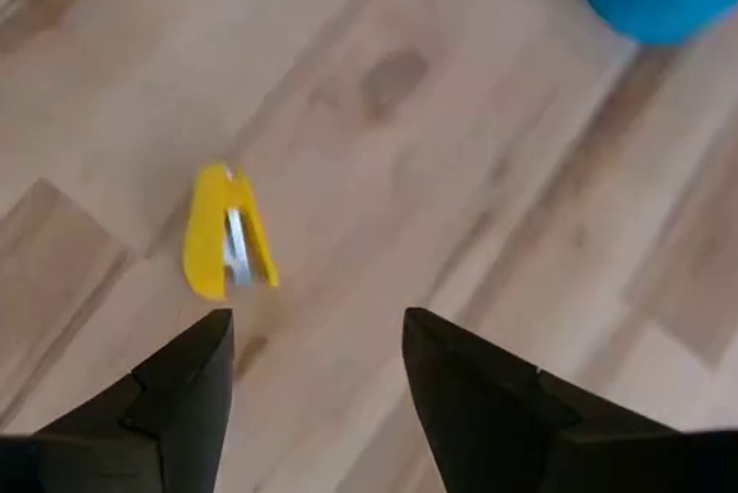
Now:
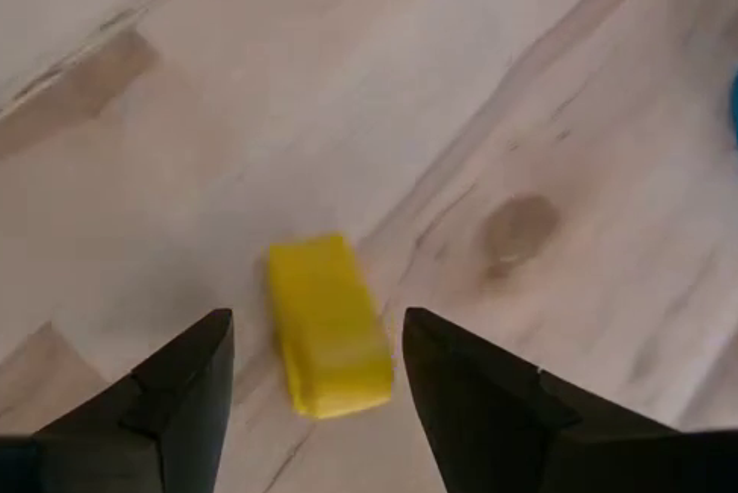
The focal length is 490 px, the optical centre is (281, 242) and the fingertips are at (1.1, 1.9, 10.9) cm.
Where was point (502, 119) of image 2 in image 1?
out of view
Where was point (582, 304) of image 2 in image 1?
[450, 128]
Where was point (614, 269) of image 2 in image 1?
[476, 100]
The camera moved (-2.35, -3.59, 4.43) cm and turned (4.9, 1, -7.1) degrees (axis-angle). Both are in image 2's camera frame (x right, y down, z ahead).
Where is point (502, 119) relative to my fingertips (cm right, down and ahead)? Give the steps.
In image 1: out of view, so can't triangulate
Depth: about 14.4 cm
Right of the camera = (x - centre x) * depth / focal length = (502 - 281) * 14.4 / 490 = 6.5 cm
Down from the camera = (y - centre y) * depth / focal length = (119 - 242) * 14.4 / 490 = -3.6 cm
From the fingertips = (right, down, depth) - fingertips = (6.5, -3.6, 14.4) - (1.1, 1.9, 10.9) = (5.4, -5.5, 3.5) cm
If I closed now, would that point be between the fingertips? no
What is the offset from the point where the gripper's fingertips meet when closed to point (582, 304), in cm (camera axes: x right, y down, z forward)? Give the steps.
In image 1: (450, 128)
Lens distortion: small
Corrected for the turn = (450, 128) rotated by (-4.9, -1, 7.1) degrees = (448, 193)
Shift in x = 448 - 582 = -134 px
Pixels from centre = 448 - 281 = 167 px
Depth = (focal length * move right - pixels from centre * move ahead) / shift = (490 * (-2.35) - 167 * 4.43) / (-134) = (-1151.5 - 739.81) / (-134) = -1891.31 / (-134) = 14.1 cm
Right of the camera = (x - centre x) * depth / focal length = (582 - 281) * 14.1 / 490 = 8.7 cm
Down from the camera = (y - centre y) * depth / focal length = (304 - 242) * 14.1 / 490 = 1.8 cm
From the fingertips = (right, down, depth) - fingertips = (8.7, 1.8, 14.1) - (1.1, 1.9, 10.9) = (7.6, -0.1, 3.2) cm
If I closed now, would that point be between the fingertips? no
